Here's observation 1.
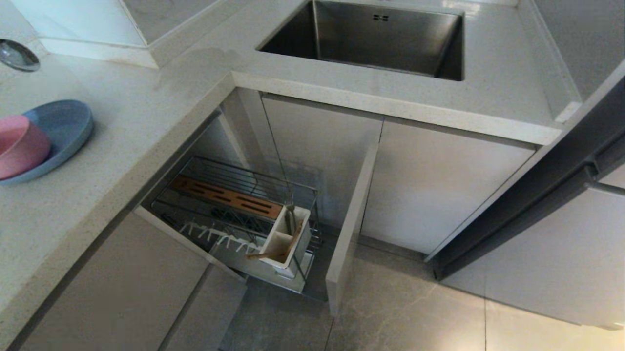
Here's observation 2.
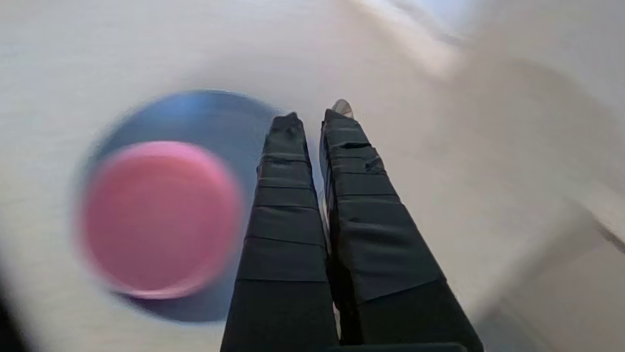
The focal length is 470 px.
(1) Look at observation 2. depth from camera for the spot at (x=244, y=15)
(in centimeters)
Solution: 48.9 centimetres
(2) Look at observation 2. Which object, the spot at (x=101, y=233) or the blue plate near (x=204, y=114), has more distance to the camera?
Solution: The blue plate near (x=204, y=114)
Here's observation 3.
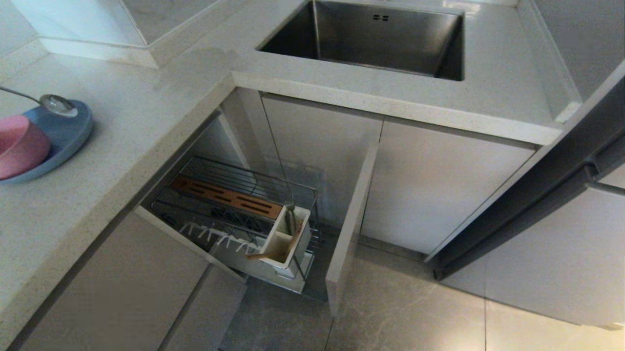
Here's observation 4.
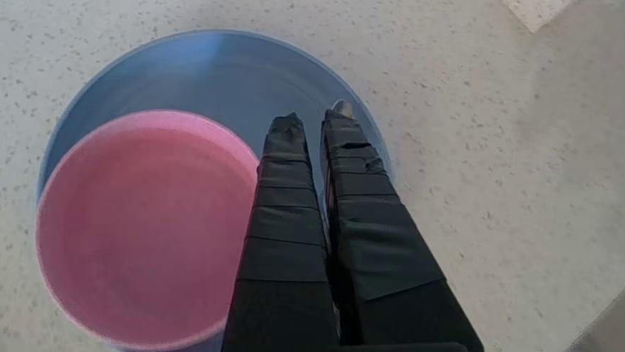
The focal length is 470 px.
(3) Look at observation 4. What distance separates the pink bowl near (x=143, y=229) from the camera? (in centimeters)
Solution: 25.0 centimetres
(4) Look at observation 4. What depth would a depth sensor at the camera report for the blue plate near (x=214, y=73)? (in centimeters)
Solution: 29.4 centimetres
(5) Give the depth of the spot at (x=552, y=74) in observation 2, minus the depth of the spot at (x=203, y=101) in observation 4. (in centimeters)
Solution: 21.7 centimetres
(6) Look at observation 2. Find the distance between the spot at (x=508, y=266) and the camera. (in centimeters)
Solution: 40.2 centimetres
